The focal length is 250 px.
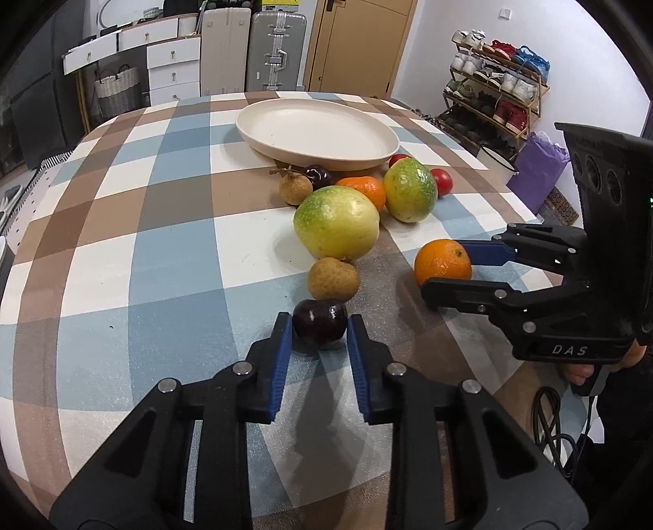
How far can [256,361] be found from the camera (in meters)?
0.081

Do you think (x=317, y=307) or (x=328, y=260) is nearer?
(x=317, y=307)

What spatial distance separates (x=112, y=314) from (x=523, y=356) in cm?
24.7

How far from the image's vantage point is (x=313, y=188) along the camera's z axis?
0.239 meters

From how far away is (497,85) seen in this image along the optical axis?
3.495ft

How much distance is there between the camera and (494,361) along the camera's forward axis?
0.520ft

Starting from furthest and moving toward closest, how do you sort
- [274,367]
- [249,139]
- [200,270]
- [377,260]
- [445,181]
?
[445,181] → [249,139] → [377,260] → [200,270] → [274,367]

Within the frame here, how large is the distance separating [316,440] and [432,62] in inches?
110.42

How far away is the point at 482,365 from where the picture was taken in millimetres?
155

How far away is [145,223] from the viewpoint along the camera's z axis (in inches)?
7.31

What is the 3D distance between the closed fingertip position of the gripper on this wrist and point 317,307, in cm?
0.8

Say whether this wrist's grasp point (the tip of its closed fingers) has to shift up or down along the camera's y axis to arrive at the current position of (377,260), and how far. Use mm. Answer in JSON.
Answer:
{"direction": "up", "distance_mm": 31}

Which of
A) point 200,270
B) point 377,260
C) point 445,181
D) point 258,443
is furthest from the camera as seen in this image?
point 445,181

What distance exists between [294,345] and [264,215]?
0.119 metres

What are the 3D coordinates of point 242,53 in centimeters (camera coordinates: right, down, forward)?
(-51.5, -135.6, 121.2)

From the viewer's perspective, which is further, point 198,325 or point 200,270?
point 200,270

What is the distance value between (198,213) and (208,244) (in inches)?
1.54

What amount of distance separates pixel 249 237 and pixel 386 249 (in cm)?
11.9

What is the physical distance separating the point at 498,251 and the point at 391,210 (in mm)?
108

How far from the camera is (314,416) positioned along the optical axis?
0.403ft

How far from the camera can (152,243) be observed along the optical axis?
0.574 feet

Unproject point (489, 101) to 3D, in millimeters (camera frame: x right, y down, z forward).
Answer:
(1280, -1169, 1293)

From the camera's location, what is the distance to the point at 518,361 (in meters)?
0.160

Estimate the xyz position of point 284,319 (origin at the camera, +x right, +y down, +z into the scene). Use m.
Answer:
(-0.016, 0.030, 0.115)

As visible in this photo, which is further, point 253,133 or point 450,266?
point 253,133

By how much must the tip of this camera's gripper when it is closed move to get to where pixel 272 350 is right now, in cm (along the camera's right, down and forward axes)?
(-1.7, 0.0, -4.4)

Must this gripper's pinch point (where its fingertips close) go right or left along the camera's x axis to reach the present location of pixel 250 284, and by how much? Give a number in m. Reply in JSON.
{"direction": "left", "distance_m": 0.048}
